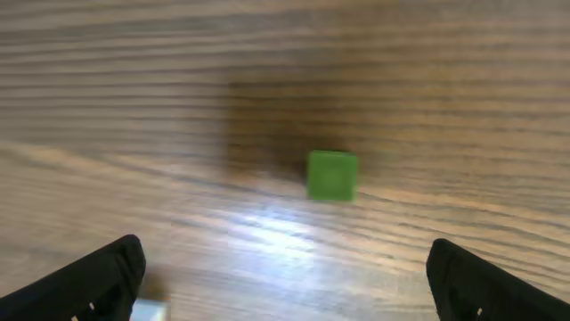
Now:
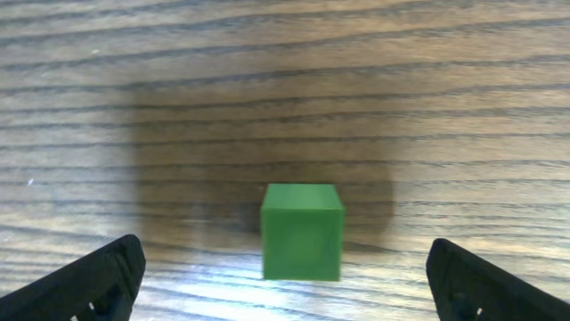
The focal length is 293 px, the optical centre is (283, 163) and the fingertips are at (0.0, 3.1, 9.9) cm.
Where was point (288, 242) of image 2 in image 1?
[323, 176]
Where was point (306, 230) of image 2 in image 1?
[334, 169]
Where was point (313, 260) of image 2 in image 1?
[337, 188]
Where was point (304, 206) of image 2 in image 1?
[333, 156]
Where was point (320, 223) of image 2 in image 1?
[342, 165]
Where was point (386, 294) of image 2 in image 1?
[383, 232]
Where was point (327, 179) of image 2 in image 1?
[346, 149]
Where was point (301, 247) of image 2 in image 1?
[331, 179]
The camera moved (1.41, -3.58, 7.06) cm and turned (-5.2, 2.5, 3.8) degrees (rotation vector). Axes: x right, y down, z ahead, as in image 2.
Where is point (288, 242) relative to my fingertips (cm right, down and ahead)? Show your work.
In image 1: (323, 176)
Lens distortion: small
With the camera's turn undone = (323, 176) rotated by (5.2, -2.5, -3.8) degrees = (310, 147)
Disparity in y = 147 - 242 = -95 px
Pixels from centre = 147 - 163 = -16 px
Depth = (focal length × move down - pixels from centre × move ahead) / disparity = (293 × (-3.58) - (-16) × 7.06) / (-95) = (-1048.94 - (-112.96)) / (-95) = -935.98 / (-95) = 9.9 cm
Right of the camera = (x - centre x) × depth / focal length = (288 - 283) × 9.9 / 293 = 0.2 cm
Down from the camera = (y - centre y) × depth / focal length = (242 - 163) × 9.9 / 293 = 2.7 cm
From the fingertips = (right, down, depth) - fingertips = (0.2, 2.7, 9.9) - (0.0, 3.1, 9.9) = (0.2, -0.4, 0.0) cm
If I closed now, would that point be between the fingertips? yes
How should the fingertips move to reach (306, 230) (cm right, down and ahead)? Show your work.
In image 1: (334, 169)
Lens distortion: small
With the camera's turn undone = (334, 169) rotated by (5.2, -2.5, -3.8) degrees = (320, 139)
Disparity in y = 139 - 230 = -91 px
Pixels from centre = 139 - 163 = -24 px
Depth = (focal length × move down - pixels from centre × move ahead) / disparity = (293 × (-3.58) - (-24) × 7.06) / (-91) = (-1048.94 - (-169.44)) / (-91) = -879.5 / (-91) = 9.7 cm
Right of the camera = (x - centre x) × depth / focal length = (306 - 283) × 9.7 / 293 = 0.8 cm
Down from the camera = (y - centre y) × depth / focal length = (230 - 163) × 9.7 / 293 = 2.2 cm
From the fingertips = (right, down, depth) - fingertips = (0.8, 2.2, 9.7) - (0.0, 3.1, 9.9) = (0.8, -0.9, -0.2) cm
If I closed now, would that point be between the fingertips? yes
